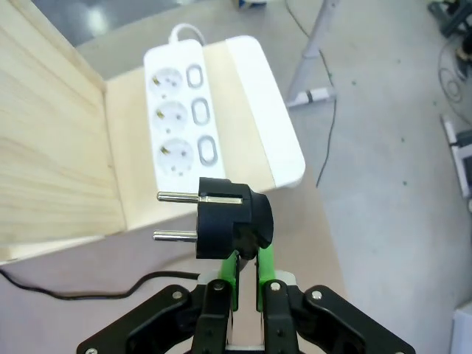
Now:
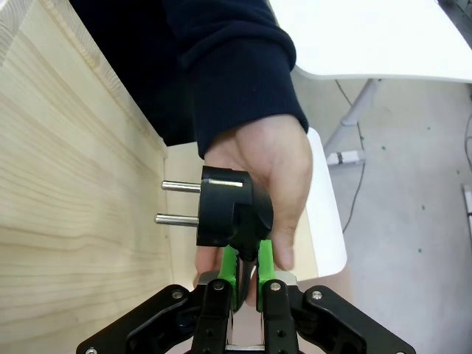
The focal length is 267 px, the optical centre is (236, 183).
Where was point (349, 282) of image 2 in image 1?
[318, 197]
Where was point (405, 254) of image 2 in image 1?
[389, 187]
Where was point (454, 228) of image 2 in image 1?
[437, 159]
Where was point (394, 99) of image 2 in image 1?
[360, 36]
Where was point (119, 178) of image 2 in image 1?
[41, 97]
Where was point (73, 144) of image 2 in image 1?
out of view
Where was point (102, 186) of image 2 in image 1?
[19, 99]
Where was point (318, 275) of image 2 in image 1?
[276, 185]
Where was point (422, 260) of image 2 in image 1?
[408, 193]
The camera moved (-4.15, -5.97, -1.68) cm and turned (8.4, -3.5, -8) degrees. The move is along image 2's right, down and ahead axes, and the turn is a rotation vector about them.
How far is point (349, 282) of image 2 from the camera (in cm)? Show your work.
Match in image 1: (318, 197)
Lens distortion: too large to triangulate
Estimated depth ≈ 34.6 cm
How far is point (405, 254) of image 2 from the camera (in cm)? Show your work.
Match in image 1: (389, 187)
Lens distortion: too large to triangulate
Estimated depth ≈ 118.2 cm
